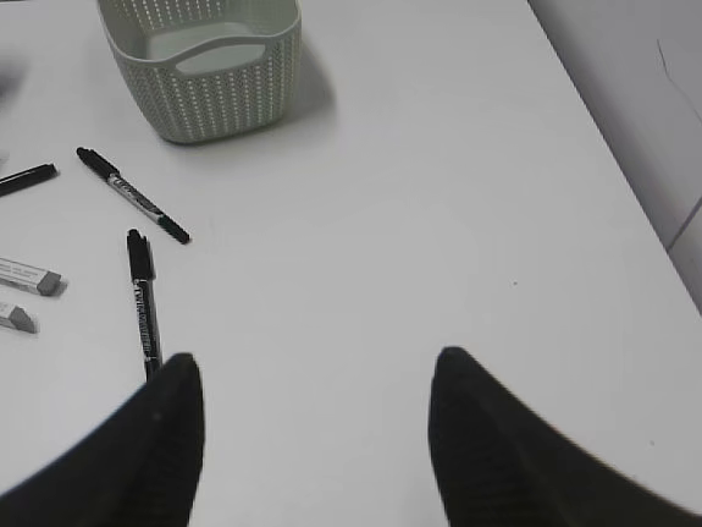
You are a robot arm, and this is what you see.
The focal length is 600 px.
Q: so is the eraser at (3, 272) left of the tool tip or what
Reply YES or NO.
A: YES.
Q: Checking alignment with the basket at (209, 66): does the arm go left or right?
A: Left.
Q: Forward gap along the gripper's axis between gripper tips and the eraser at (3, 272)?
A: 29.1 cm.
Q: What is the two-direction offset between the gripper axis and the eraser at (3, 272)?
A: 21.6 cm to the left, 10.3 cm down.
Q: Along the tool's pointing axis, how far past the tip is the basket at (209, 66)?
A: 42.3 cm.
